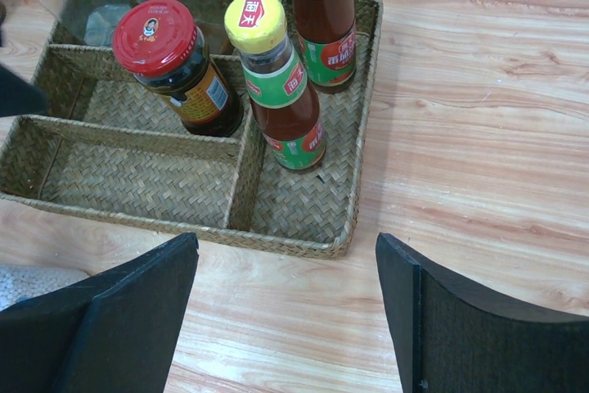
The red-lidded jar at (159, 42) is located 19.6 cm from the end effector's fingertips.
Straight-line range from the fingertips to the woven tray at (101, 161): 33.7 cm.
